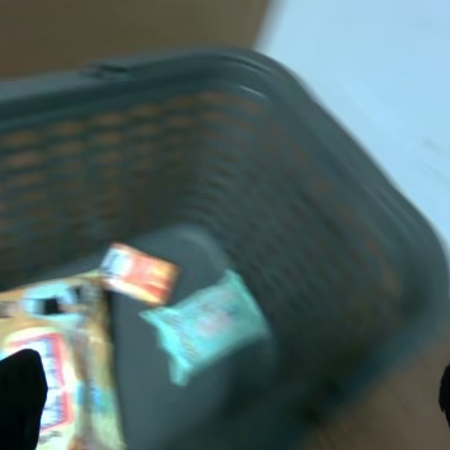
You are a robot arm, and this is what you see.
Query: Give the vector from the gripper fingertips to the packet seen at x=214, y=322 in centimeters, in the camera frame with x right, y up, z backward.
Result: (-3.0, -7.3, -37.3)
